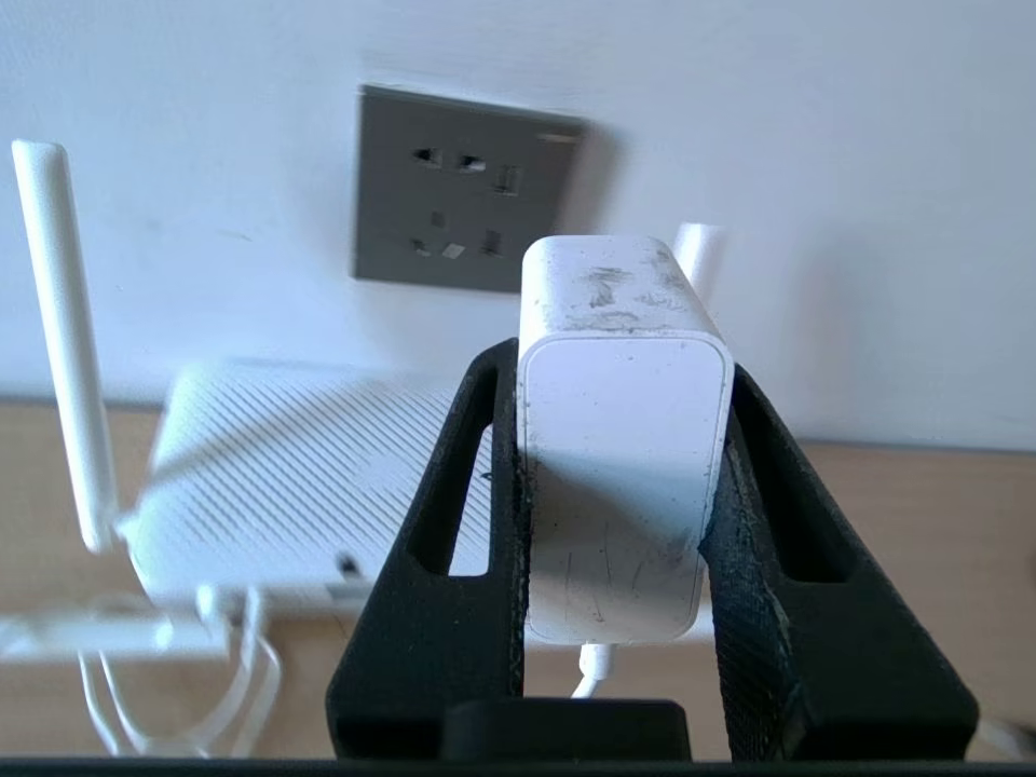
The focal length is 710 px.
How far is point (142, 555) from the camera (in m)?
0.31
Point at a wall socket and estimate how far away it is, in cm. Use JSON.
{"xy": [461, 189], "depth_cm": 29.5}
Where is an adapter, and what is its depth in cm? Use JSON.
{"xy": [625, 432], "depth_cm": 9.9}
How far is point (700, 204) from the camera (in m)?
0.32
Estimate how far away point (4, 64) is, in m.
0.24
